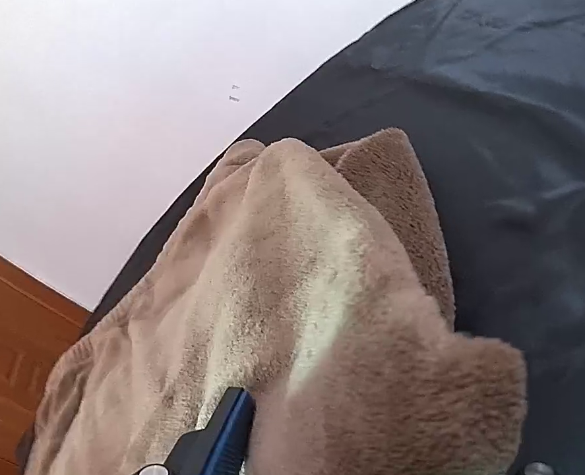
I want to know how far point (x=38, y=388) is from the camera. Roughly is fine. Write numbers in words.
Fifty-four inches
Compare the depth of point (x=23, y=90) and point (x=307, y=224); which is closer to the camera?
Point (x=307, y=224)
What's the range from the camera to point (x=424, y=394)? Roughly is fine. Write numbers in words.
Three inches
